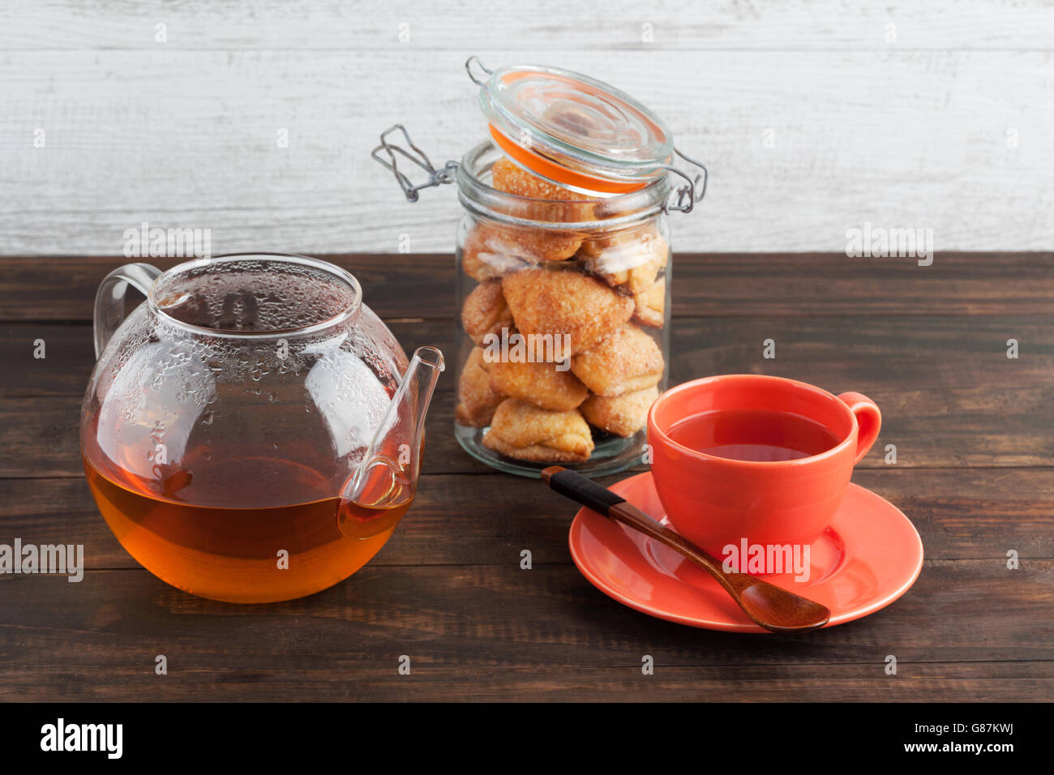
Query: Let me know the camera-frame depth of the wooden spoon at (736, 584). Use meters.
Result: The camera is 0.718 meters from the wooden spoon at (736, 584).
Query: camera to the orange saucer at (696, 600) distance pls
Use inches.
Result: 28.5 inches.
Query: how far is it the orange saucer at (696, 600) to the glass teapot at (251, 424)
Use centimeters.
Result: 20.2 centimeters
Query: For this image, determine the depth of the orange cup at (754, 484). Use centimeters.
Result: I'd estimate 71.2 centimeters.
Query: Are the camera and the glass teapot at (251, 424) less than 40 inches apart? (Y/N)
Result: Y
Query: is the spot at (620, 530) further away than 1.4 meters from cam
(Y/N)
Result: N
